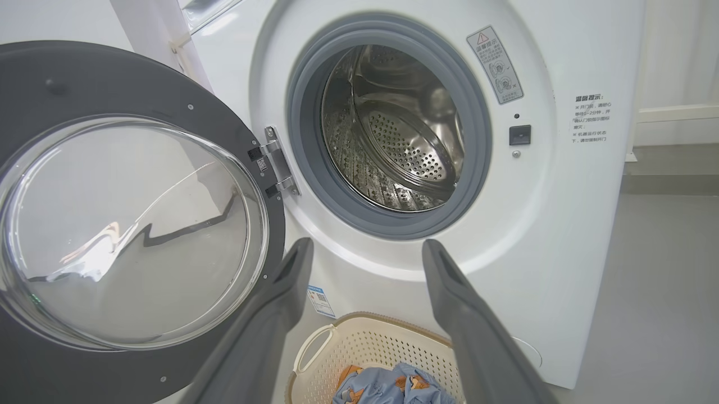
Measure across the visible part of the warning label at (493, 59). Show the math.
Real size ≈ 7.8 cm
Endpoints: (479, 32), (514, 100)
Size in the image = √((514 - 479)² + (100 - 32)²) = 76 px
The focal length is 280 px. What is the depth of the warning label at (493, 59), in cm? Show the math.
Distance from the camera = focal length · real size / size in the image = 280 · 7.8 / 76 = 28.7 cm
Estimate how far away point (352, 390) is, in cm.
45.2
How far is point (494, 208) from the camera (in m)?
0.358
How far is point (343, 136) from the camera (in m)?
0.686
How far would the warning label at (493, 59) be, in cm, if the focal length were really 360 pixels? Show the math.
Distance from the camera = focal length · real size / size in the image = 360 · 7.8 / 76 = 36.9 cm
